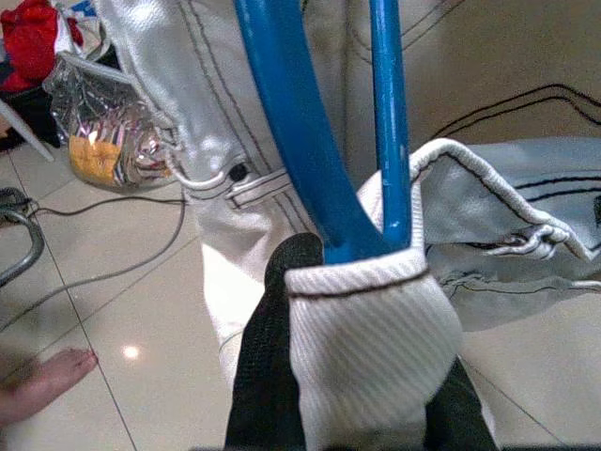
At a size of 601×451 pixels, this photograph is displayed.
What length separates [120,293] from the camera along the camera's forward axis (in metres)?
0.960

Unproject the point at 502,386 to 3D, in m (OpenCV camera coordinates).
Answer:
(0.358, 0.289, 0.681)

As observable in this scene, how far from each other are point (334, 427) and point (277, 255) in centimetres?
3.3

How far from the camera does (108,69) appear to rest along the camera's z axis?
1.017 metres

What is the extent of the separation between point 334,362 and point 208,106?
8.1cm

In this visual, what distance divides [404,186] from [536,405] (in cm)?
77.2

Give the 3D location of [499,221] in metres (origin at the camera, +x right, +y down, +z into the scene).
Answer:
(0.043, -0.001, 0.084)

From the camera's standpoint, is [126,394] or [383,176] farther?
[126,394]

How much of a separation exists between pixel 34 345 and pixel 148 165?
534 mm

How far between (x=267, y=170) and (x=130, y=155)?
110.0 cm

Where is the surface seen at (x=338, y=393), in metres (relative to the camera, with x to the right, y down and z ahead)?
(0.006, 0.027, 0.062)

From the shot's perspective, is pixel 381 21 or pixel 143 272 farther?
pixel 143 272

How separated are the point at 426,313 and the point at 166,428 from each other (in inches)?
33.25

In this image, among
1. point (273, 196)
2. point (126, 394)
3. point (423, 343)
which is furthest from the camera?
point (126, 394)

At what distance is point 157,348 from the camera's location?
0.857 m

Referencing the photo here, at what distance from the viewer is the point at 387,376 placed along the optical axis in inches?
2.40

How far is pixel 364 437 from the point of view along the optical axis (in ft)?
0.205

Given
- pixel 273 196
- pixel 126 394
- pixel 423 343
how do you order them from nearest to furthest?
pixel 423 343 → pixel 273 196 → pixel 126 394

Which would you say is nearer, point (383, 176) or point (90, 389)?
point (383, 176)

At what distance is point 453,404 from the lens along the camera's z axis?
0.068m

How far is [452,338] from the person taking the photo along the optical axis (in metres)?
0.064

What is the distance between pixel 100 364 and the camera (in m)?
0.864

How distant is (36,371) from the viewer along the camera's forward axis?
2.822ft
